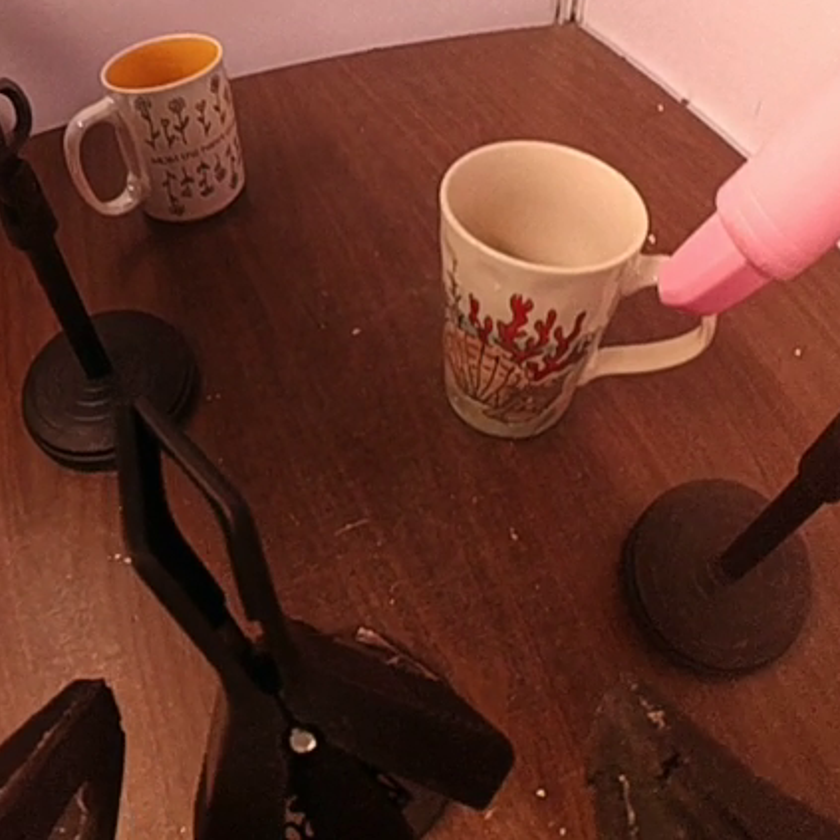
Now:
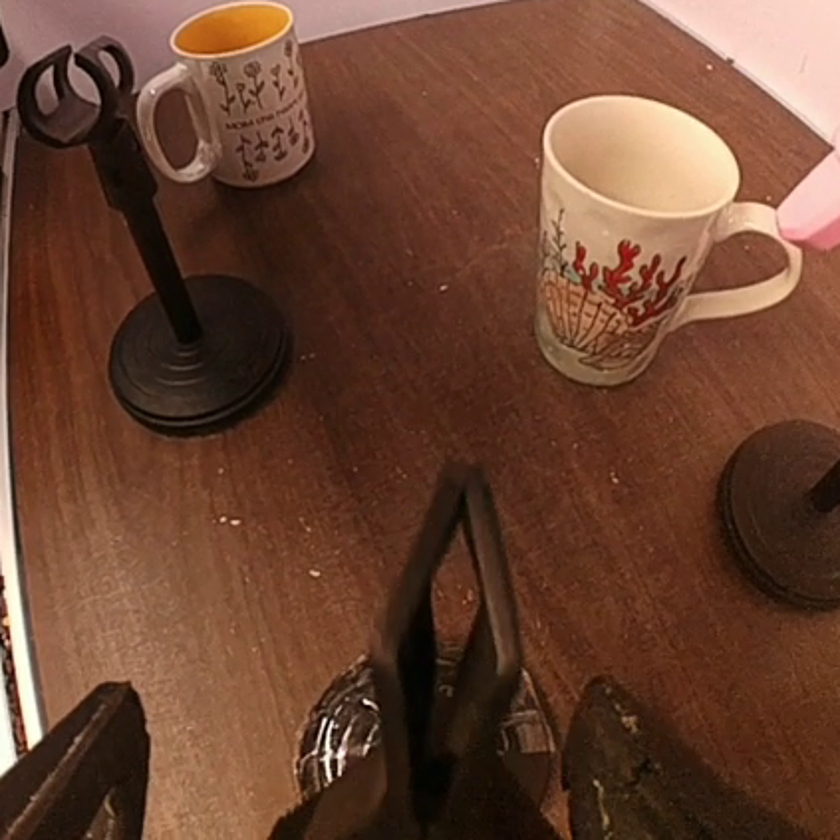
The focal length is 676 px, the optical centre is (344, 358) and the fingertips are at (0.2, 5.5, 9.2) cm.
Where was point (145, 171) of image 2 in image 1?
[46, 211]
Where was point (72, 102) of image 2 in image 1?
out of view
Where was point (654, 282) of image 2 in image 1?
[552, 338]
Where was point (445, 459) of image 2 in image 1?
[340, 507]
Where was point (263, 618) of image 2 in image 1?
[148, 656]
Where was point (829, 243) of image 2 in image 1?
[715, 307]
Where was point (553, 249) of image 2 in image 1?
[450, 300]
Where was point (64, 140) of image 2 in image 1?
out of view
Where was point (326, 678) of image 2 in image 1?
[205, 720]
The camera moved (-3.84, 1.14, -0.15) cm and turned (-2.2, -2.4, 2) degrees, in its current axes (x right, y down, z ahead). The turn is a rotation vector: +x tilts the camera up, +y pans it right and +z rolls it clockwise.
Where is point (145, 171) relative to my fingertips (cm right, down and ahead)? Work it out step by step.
Same point in image 1: (46, 211)
Lens distortion: too large to triangulate
Depth by eye ≈ 29.1 cm
Right of the camera ≈ -9.1 cm
Down from the camera ≈ -8.5 cm
From the fingertips = (right, down, depth) - fingertips = (-9.1, -8.5, 29.1) - (0.2, 5.5, 9.2) = (-9.3, -14.0, 19.9) cm
Between the fingers? no
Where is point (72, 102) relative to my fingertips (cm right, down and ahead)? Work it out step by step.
Same point in image 1: out of view, so can't triangulate
Depth by eye ≈ 25.4 cm
Right of the camera ≈ -11.4 cm
Down from the camera ≈ -10.8 cm
From the fingertips = (right, down, depth) - fingertips = (-11.4, -10.8, 25.4) - (0.2, 5.5, 9.2) = (-11.6, -16.3, 16.2) cm
Between the fingers? no
